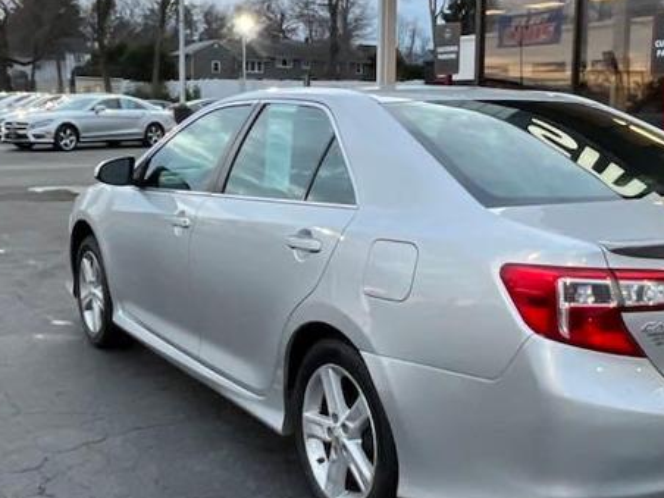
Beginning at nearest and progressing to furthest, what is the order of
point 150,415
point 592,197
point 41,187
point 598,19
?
point 592,197
point 150,415
point 598,19
point 41,187

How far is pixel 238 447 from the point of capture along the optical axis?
4.15m

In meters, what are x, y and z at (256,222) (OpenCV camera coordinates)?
(-0.31, -0.11, 3.80)

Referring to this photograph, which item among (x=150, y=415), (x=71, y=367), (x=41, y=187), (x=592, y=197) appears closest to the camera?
(x=592, y=197)

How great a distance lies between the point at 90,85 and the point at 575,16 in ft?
238

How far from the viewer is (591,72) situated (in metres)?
11.3

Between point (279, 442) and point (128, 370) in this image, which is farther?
point (128, 370)

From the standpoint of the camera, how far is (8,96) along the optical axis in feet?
123

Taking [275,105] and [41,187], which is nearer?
[275,105]

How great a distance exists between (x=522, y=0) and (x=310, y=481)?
10.1 metres

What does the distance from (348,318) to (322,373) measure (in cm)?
34

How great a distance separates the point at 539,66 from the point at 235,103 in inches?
326

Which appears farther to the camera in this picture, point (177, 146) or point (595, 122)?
point (177, 146)

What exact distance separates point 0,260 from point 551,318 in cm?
742

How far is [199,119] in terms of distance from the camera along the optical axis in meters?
4.82

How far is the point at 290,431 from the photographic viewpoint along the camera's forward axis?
3532 mm

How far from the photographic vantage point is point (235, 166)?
424 cm

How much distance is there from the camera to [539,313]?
2518 mm

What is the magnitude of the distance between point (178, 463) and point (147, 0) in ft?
246

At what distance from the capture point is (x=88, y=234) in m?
5.73

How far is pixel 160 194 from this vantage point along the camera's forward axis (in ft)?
15.6

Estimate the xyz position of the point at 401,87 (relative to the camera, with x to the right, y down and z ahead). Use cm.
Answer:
(31, -72, 409)

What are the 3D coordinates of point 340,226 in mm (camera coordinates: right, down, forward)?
(31, -79, 3292)
